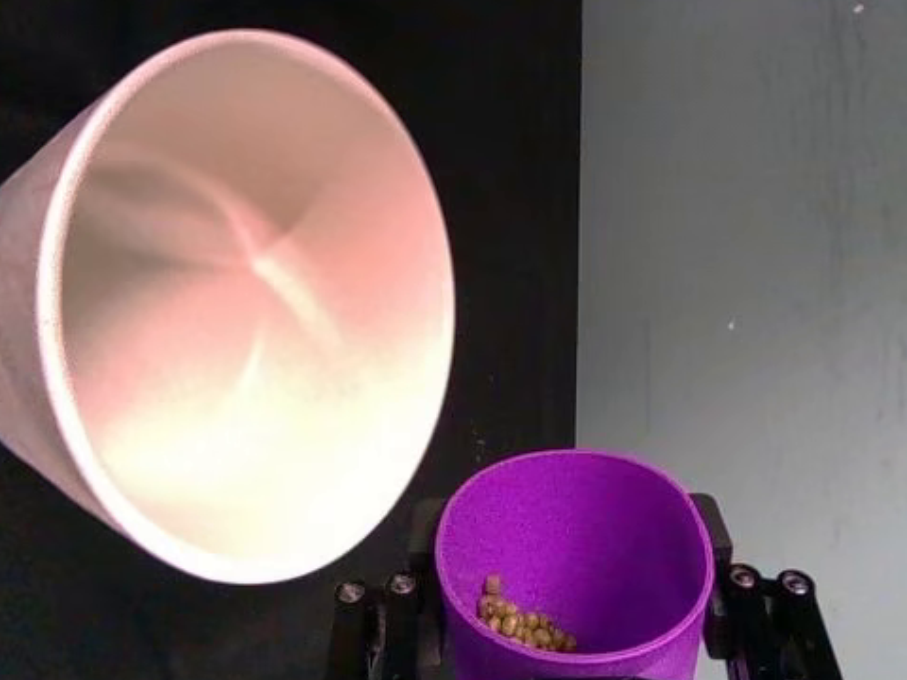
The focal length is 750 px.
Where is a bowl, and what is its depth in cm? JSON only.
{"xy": [216, 310], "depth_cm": 24.9}
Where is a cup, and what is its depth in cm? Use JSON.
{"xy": [573, 544], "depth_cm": 16.4}
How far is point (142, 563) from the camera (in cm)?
22.9
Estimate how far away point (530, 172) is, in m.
0.465
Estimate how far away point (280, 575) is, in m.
0.175
